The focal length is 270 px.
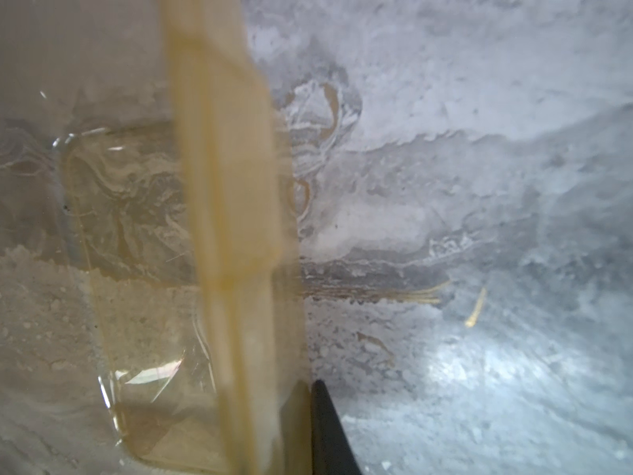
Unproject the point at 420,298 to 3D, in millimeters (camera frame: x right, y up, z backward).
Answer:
(33, -19, -88)

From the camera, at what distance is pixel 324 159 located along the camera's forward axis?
8.4 centimetres

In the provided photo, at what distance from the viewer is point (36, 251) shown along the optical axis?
0.11 metres

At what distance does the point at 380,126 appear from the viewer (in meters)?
0.08

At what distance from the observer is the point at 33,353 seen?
0.12 meters

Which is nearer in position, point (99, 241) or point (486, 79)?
point (486, 79)

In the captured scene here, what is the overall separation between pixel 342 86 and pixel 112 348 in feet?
0.44

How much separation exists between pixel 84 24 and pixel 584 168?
0.520 feet

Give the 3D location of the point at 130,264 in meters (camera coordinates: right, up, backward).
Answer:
(-0.074, -0.010, -0.101)

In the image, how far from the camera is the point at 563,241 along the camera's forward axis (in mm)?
79

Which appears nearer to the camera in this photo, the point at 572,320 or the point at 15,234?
the point at 572,320

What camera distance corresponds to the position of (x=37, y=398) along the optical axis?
0.12 metres

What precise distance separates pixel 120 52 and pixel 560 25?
128 mm

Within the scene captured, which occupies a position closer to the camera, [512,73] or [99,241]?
[512,73]

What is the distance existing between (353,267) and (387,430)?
5.9cm

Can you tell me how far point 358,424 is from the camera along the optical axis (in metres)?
0.10

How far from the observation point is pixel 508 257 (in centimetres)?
8.2
